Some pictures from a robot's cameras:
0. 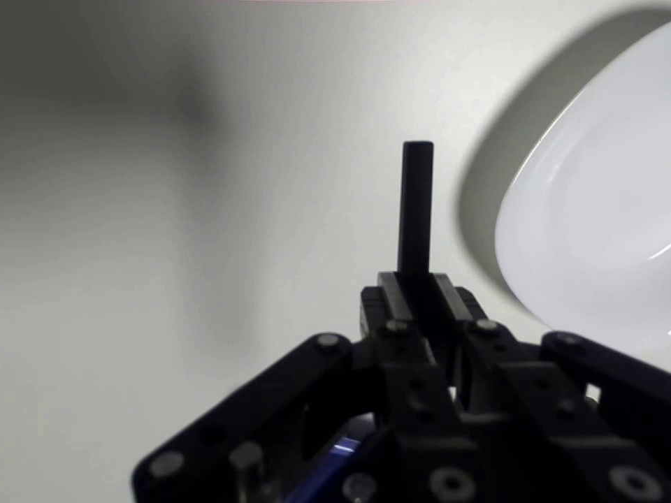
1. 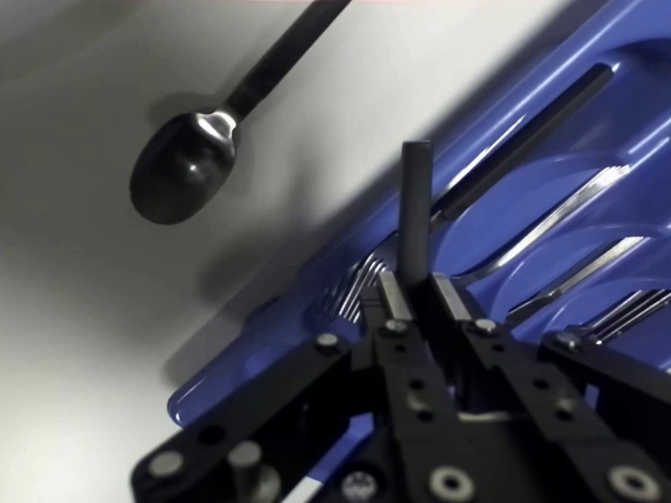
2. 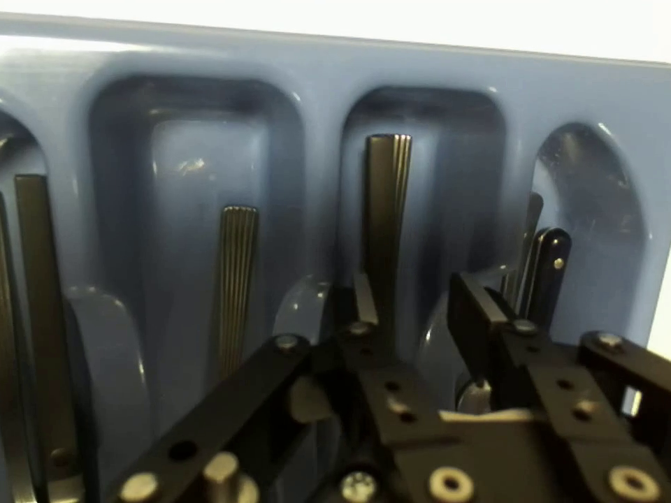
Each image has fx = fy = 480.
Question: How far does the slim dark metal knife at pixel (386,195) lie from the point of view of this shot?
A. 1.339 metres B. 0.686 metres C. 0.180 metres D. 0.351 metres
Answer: C

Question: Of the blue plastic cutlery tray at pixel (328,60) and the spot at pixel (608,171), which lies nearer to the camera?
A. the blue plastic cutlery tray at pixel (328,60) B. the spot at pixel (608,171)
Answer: A

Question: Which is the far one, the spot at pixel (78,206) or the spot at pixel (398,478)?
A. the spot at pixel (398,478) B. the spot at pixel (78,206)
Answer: B

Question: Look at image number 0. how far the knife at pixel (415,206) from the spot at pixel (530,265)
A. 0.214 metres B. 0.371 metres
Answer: A

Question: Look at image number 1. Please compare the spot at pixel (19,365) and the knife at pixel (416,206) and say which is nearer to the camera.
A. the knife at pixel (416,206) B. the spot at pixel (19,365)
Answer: A

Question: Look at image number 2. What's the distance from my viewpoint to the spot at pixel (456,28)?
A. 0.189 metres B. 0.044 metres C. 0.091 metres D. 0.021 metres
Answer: A

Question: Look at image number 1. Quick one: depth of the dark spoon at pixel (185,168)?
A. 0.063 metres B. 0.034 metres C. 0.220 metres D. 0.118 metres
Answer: C

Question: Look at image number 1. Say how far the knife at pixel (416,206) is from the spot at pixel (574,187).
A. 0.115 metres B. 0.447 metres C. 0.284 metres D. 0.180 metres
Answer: D

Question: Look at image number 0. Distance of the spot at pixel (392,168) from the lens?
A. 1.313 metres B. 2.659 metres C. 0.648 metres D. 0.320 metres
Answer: D

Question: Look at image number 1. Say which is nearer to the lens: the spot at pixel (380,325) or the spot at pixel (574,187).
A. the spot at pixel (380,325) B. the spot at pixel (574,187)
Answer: A

